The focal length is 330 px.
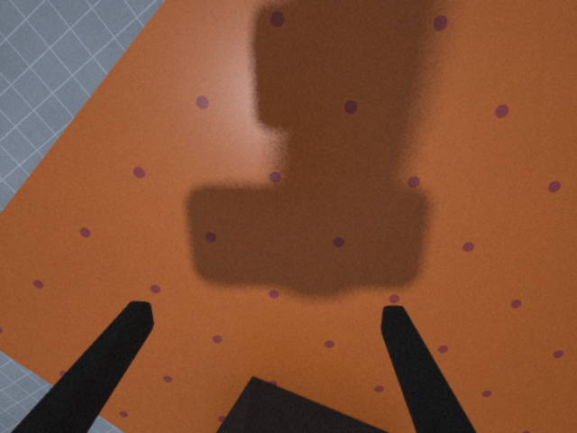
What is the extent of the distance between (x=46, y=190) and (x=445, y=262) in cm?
21.0

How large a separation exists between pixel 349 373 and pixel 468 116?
15.9 centimetres

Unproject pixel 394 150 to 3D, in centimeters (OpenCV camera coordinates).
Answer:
(5.0, -3.1, 15.5)

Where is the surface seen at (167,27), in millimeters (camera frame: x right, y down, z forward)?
(-51, -80, 139)

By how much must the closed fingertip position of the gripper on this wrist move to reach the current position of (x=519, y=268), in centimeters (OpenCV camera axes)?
(13.0, -0.5, 6.8)

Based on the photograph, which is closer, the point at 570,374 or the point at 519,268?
the point at 519,268

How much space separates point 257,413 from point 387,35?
202mm

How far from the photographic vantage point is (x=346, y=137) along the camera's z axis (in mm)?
153

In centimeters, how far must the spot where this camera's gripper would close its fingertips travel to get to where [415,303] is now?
11.2

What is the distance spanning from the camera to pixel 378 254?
0.572ft

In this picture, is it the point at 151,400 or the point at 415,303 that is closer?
the point at 415,303

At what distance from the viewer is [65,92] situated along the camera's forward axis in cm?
15.2

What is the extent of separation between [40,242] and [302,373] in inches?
6.64

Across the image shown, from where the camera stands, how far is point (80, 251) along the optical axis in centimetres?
17.9

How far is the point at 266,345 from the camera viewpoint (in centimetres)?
19.9

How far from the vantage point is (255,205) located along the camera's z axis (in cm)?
16.7

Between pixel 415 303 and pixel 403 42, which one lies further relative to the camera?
pixel 415 303

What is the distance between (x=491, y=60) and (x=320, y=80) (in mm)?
73

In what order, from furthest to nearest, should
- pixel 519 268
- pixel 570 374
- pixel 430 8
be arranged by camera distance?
1. pixel 570 374
2. pixel 519 268
3. pixel 430 8

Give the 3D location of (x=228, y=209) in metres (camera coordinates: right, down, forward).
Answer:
(-0.031, -0.003, 0.168)

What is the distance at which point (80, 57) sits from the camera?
0.146 metres

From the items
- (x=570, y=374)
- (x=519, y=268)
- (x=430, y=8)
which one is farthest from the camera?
(x=570, y=374)

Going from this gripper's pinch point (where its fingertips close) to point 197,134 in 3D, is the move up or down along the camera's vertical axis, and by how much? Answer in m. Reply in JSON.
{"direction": "up", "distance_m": 0.071}

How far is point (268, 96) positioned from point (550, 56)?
12.1 cm

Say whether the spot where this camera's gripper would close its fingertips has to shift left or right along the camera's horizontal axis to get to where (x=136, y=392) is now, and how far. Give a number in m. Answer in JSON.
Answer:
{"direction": "left", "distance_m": 0.092}

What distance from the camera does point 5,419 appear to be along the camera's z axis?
0.760ft

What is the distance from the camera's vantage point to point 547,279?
0.176 meters
